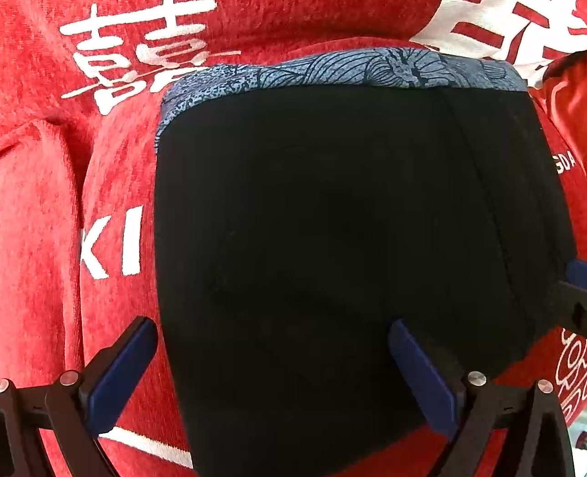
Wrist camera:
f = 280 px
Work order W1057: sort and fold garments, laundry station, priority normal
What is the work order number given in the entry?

The work order number is W1057.

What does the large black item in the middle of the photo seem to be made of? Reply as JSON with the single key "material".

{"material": "fabric"}

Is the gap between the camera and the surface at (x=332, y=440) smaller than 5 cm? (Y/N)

N

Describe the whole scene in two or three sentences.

A black fabric item with a blue-grey patterned band along its top edge lies on red cloth printed with white characters and letters. Dark gripper fingers with blue pads reach in from the lower left and the right side of the view.

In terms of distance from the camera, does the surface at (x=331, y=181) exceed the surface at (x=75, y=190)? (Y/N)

N

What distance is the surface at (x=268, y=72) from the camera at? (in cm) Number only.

11.1

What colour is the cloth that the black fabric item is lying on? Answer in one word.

Red

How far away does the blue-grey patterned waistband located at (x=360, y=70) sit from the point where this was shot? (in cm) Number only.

12.1

